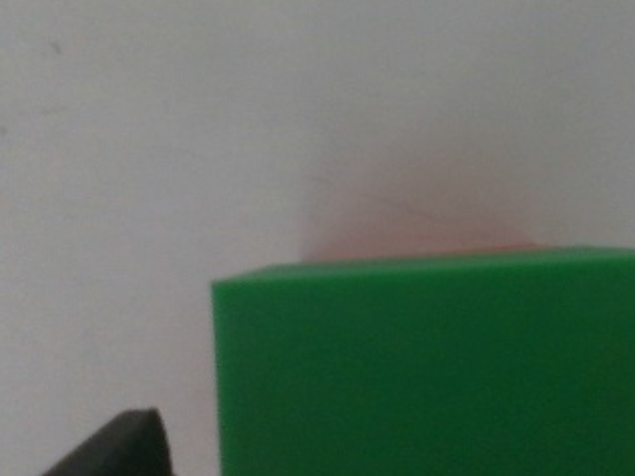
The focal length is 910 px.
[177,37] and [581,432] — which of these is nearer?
[581,432]

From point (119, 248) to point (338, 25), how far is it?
63 millimetres

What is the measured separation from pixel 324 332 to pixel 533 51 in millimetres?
104

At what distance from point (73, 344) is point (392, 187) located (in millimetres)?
71

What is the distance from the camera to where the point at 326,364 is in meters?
0.10

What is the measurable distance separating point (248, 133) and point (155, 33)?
2.7 cm

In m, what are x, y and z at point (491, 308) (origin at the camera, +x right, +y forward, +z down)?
(0.019, 0.101, 0.008)

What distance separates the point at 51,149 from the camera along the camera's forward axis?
19.1 centimetres

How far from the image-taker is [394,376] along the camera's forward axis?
10.1cm

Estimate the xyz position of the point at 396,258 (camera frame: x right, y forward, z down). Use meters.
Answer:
(0.016, 0.186, 0.004)

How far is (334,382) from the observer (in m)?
0.10

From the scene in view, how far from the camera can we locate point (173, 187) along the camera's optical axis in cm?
18.9

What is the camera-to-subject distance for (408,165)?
186mm

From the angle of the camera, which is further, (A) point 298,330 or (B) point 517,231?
(B) point 517,231

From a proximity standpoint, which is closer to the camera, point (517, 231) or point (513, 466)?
point (513, 466)

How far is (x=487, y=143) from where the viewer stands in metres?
0.18

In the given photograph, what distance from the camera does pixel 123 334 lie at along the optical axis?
0.625 feet

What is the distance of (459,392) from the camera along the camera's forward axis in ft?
0.33

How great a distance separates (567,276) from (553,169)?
3.40 inches

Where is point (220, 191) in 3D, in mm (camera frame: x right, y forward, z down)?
(-19, 188, -9)

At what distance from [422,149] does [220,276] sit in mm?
49
